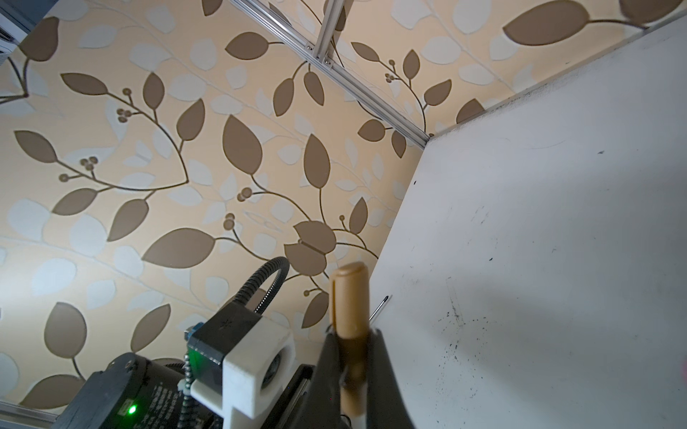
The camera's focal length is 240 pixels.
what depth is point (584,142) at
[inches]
About 13.3 inches from the camera.
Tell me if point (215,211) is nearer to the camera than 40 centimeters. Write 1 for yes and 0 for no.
0
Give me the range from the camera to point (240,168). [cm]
Depth: 66.1 centimeters.
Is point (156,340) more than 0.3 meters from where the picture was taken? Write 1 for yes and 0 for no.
1
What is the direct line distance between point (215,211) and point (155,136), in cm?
I get 22.0 centimeters.
